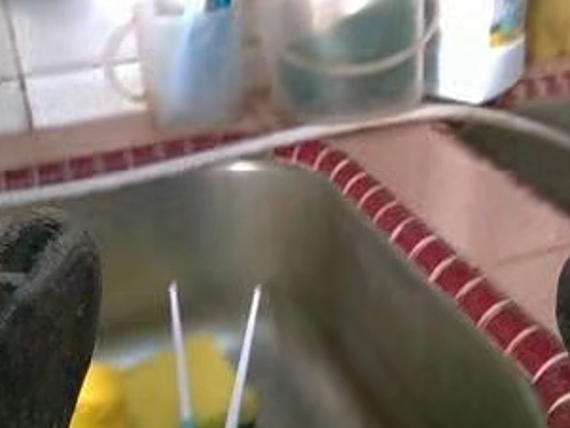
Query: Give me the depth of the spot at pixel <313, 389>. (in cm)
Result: Maybe 48.6cm.
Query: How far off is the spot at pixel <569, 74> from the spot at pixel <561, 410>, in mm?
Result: It comes to 371mm.
